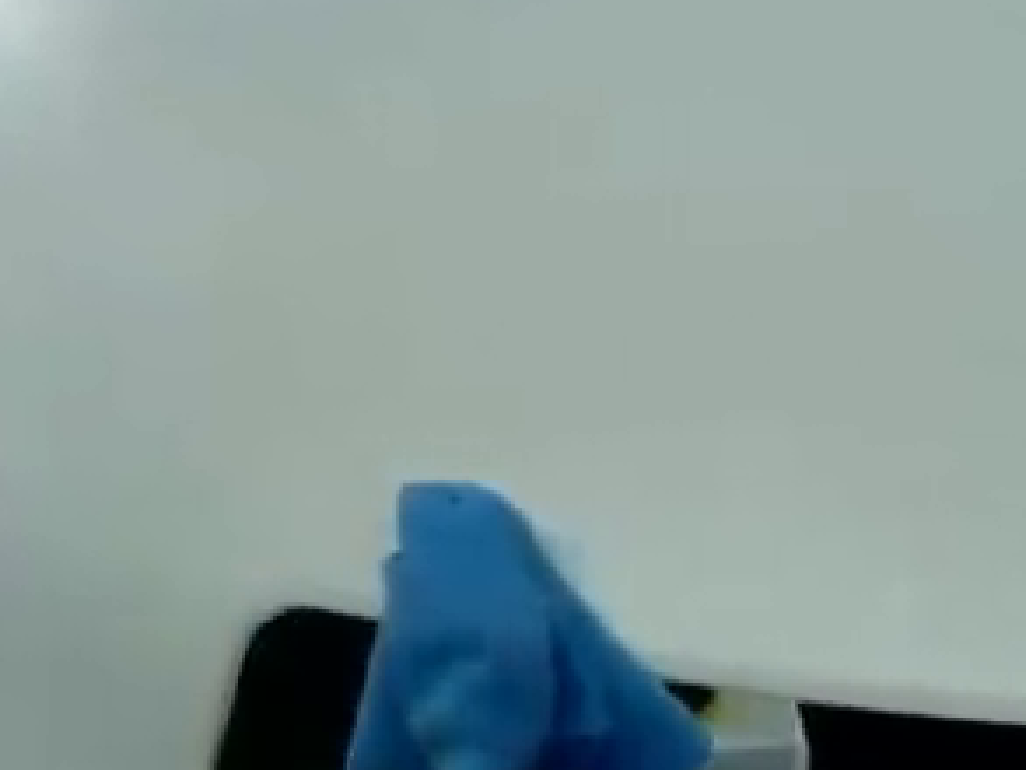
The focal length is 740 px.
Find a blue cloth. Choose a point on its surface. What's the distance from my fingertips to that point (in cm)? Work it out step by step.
Where the fingertips would meet: pixel (509, 767), depth ≈ 12.8 cm
Blue cloth: pixel (502, 698), depth ≈ 10.1 cm
Forward = object depth − fingertip depth = 10.1 − 12.8 = -2.7 cm
Right of the fingertips ≈ -0.4 cm
Down from the fingertips ≈ -2.3 cm
Distance = √(forward² + right² + down²) = √((-2.7)² + (-0.4)² + (-2.3)²) = 3.6 cm
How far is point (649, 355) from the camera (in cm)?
15.0
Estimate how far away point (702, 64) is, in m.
0.17
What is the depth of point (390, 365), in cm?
17.0
